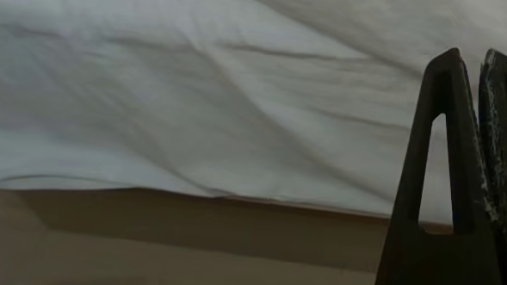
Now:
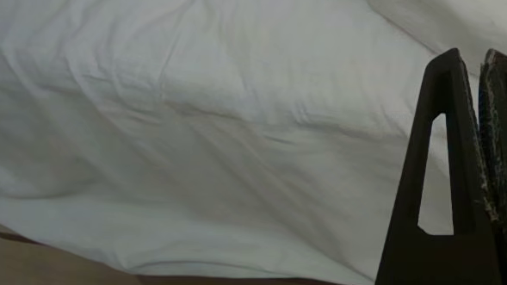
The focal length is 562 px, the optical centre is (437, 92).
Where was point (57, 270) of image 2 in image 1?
out of view
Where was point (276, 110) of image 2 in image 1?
[87, 27]
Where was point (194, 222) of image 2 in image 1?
[49, 141]
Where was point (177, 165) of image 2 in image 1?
[23, 85]
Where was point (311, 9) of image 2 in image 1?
out of view
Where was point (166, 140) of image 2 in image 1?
[7, 60]
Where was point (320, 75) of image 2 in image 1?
out of view
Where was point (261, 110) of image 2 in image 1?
[75, 27]
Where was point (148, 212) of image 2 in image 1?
[10, 133]
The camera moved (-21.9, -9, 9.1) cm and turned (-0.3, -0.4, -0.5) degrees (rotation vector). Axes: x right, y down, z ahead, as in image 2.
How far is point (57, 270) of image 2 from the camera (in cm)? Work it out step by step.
Match in image 1: out of view, so can't triangulate
Depth by eye ≈ 93.3 cm
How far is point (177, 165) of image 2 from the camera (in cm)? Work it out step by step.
Match in image 1: (23, 85)
Lens distortion: too large to triangulate
Depth by eye ≈ 56.2 cm
